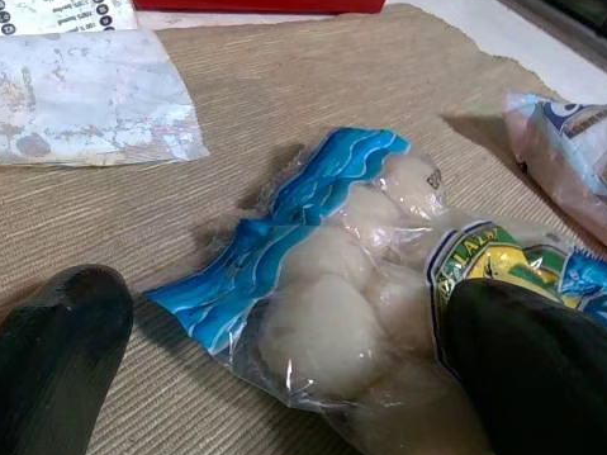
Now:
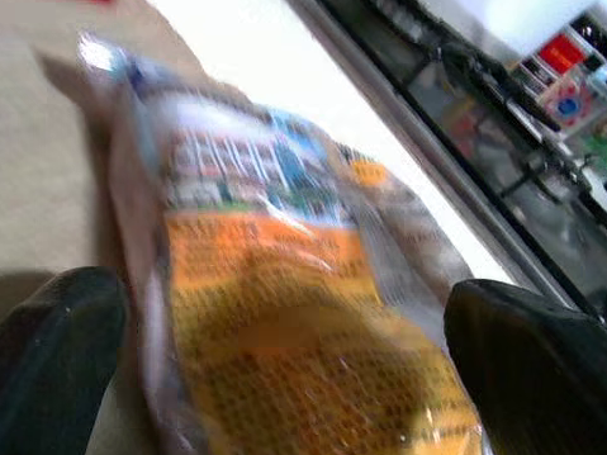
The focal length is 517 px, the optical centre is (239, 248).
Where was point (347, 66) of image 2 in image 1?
[542, 25]
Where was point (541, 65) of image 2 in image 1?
out of view
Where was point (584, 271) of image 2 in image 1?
out of view
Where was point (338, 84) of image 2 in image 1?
[538, 40]
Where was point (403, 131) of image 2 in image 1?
[606, 67]
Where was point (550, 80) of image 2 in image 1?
out of view
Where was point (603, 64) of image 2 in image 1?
out of view
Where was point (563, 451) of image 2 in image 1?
on the gripper
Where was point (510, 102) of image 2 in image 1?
out of view
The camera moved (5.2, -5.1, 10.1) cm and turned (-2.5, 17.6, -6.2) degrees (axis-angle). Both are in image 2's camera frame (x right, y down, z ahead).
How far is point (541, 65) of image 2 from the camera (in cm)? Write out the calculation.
Match in image 1: out of view, so can't triangulate
Depth by eye ≈ 59.4 cm
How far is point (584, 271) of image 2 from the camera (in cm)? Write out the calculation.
Match in image 1: out of view, so can't triangulate
Depth by eye ≈ 31.4 cm
